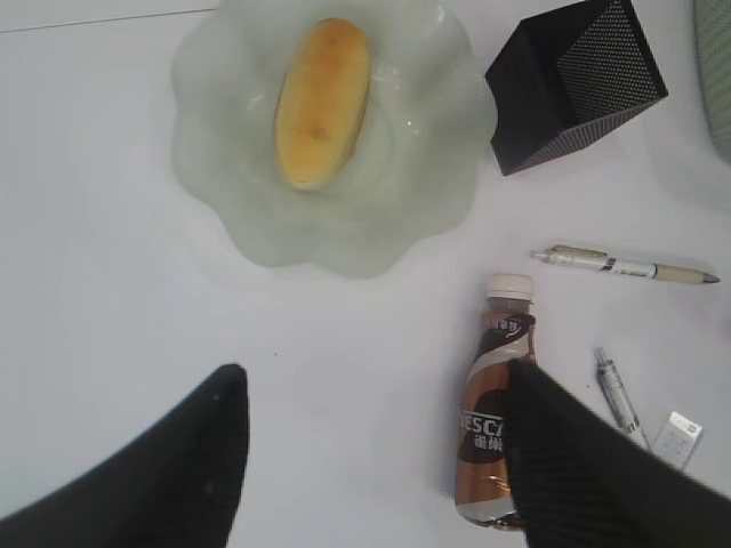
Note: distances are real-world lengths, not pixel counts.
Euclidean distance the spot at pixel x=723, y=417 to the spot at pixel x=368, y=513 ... 277 mm
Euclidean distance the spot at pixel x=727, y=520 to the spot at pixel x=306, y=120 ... 325 mm
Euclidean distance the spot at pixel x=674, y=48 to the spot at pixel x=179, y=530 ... 512 mm
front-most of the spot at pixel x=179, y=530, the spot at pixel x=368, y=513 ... The spot at pixel x=179, y=530
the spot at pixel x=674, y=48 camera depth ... 459 mm
